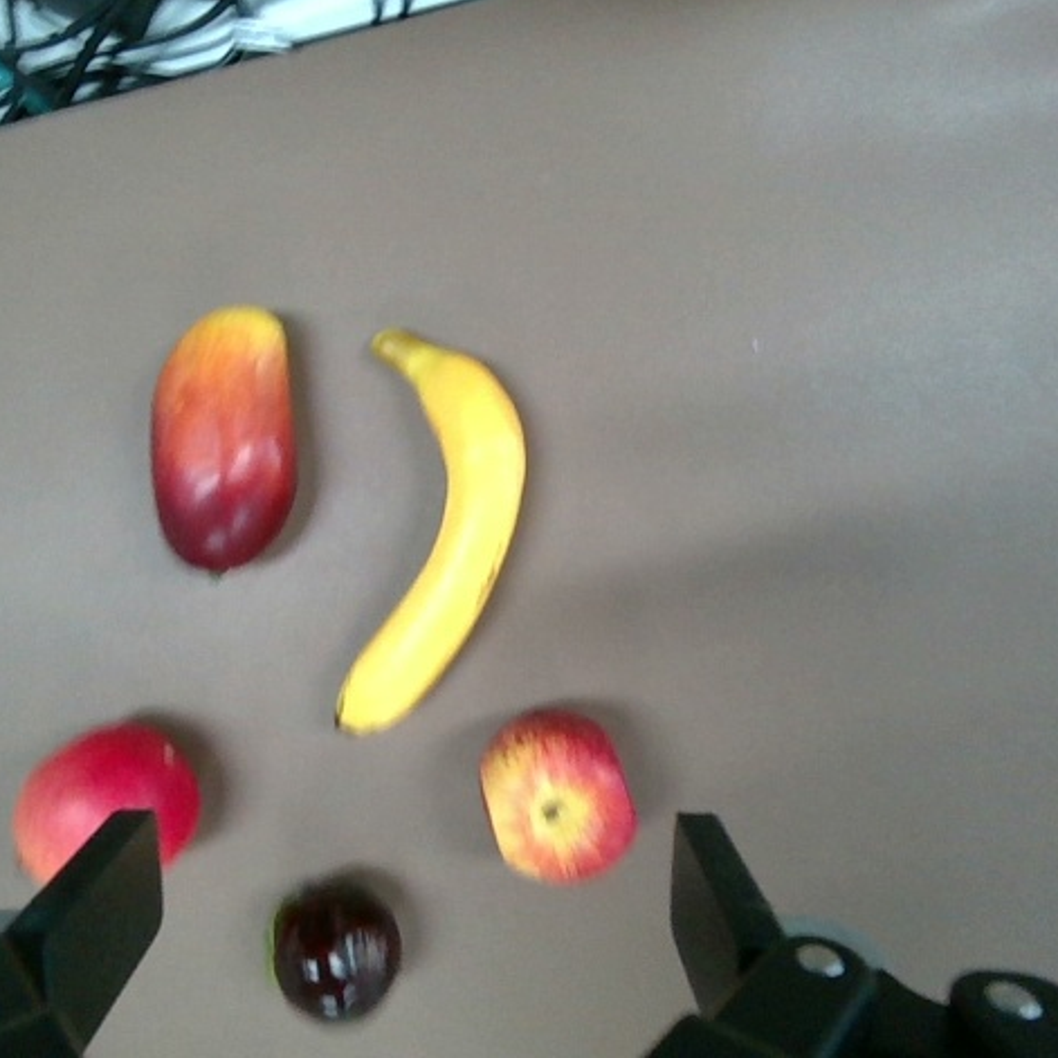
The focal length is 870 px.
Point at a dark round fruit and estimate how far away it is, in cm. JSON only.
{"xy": [335, 949], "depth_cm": 39.2}
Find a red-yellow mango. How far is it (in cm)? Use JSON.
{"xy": [223, 434], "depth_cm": 37.9}
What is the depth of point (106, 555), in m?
0.437
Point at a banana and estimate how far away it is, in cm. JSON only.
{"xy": [450, 531], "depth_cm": 39.3}
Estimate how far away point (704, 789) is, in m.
0.428
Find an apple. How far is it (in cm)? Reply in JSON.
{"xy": [555, 791], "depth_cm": 36.9}
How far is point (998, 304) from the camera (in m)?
0.409
